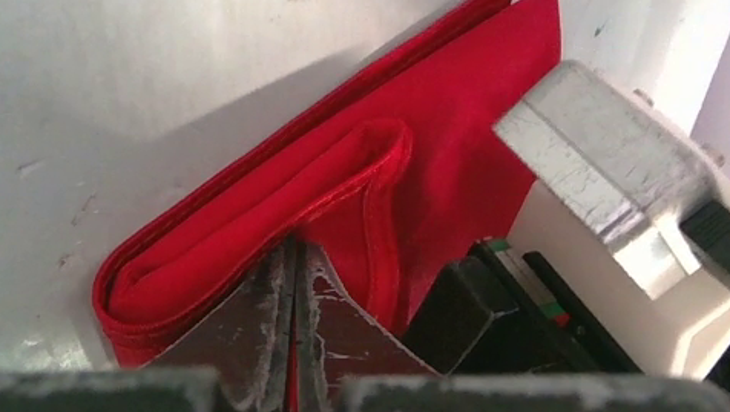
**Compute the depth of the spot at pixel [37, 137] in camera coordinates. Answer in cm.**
9.1 cm.

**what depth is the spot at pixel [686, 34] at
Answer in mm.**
439 mm.

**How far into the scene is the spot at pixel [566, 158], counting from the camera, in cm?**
13.4 cm.

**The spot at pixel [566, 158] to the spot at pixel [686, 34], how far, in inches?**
14.3 in.

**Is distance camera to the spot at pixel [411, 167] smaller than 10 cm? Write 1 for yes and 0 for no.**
0

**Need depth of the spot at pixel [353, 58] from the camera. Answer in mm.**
147 mm.

